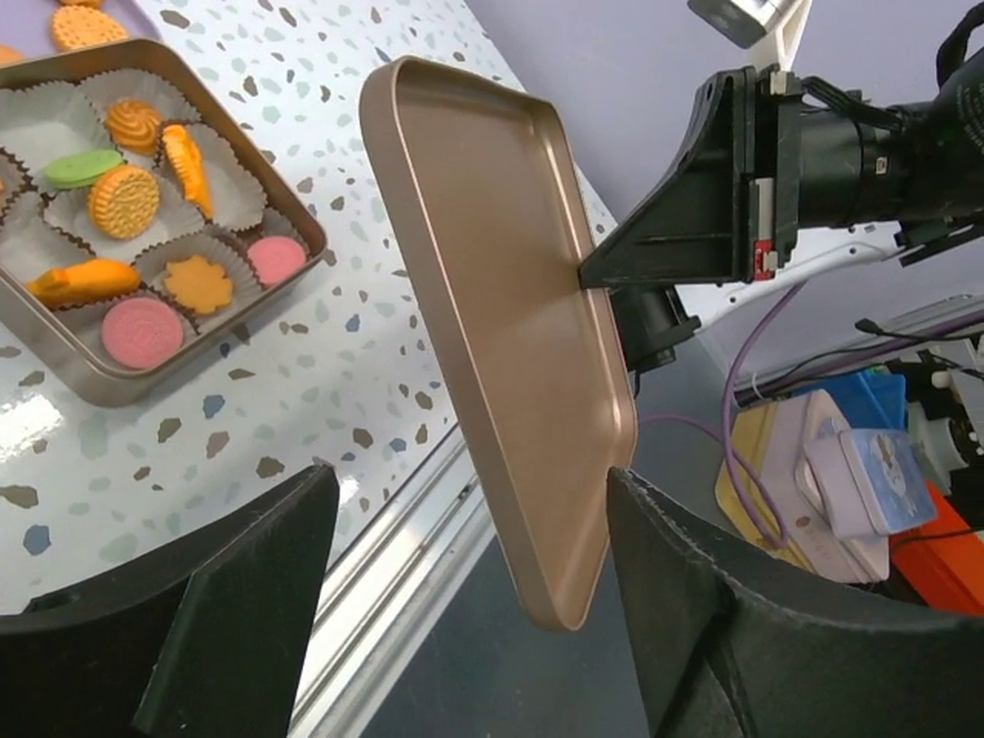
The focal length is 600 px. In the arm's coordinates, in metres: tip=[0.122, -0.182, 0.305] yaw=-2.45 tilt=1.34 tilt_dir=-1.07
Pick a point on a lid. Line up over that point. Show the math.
Lid: pixel (469, 154)
Spot straight below the gripper: (176, 574)
Gap right in the image ≈ 0.013 m
Gap up in the image ≈ 0.129 m
Image right, in the arm's axes = (cos(yaw), sin(yaw)) = (cos(-2.45), sin(-2.45)) = (-0.770, -0.638)
Image up, in the arm's axes = (-sin(yaw), cos(yaw)) = (0.638, -0.770)
Move = gap right * image right + gap up * image up = 0.013 * (-0.770, -0.638) + 0.129 * (0.638, -0.770) = (0.072, -0.108) m
Goal = tip + move = (0.122, -0.182) + (0.072, -0.108) = (0.194, -0.290) m
Distance to move = sqrt(0.072^2 + (-0.108)^2) = 0.130 m
Lined up to begin with (within 0.02 m)? 0.130 >= 0.02, so no
